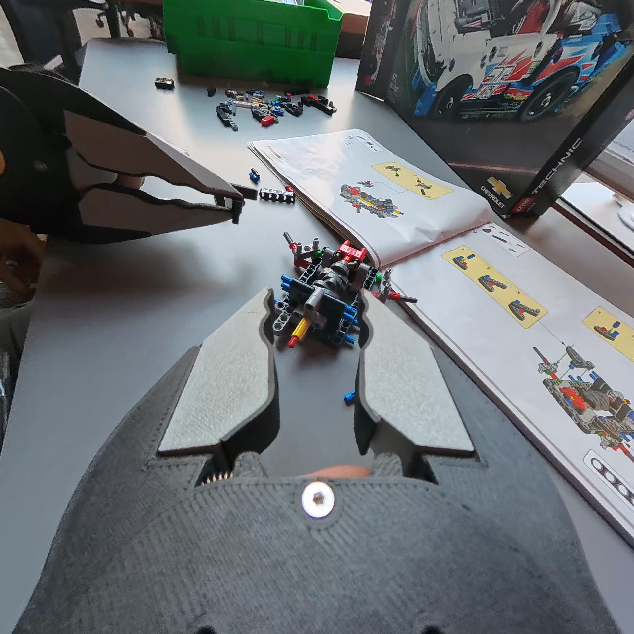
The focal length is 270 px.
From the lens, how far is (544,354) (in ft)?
0.707

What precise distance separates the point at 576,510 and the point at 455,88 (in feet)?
1.616

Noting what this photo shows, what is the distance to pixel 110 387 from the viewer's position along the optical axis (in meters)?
0.162

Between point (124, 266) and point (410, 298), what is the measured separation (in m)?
0.233

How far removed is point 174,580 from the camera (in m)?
0.040

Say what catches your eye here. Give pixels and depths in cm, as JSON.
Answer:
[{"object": "green bin", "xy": [250, 37], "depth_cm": 44.3}, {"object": "grey desk", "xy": [120, 308], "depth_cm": 19.3}, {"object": "open instruction booklet", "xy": [377, 192], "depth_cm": 32.1}, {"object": "half-built lego chassis", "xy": [329, 291], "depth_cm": 19.1}]

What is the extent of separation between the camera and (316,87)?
0.525 metres

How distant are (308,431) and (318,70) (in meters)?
0.636

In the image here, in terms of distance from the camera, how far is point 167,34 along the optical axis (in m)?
0.417

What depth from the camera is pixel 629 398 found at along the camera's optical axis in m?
0.202

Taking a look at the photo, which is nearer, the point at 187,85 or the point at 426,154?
the point at 426,154

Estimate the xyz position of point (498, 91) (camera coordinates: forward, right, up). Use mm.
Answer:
(323, 220, 274)

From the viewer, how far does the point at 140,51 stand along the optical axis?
1.664ft

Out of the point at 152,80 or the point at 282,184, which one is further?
the point at 152,80

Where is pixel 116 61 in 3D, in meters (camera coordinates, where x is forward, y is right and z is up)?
(0.461, -0.347, 0.442)

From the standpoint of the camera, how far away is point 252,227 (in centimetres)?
26.3

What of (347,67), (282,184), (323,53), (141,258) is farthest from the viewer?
(347,67)

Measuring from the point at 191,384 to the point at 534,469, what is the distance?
0.088 m
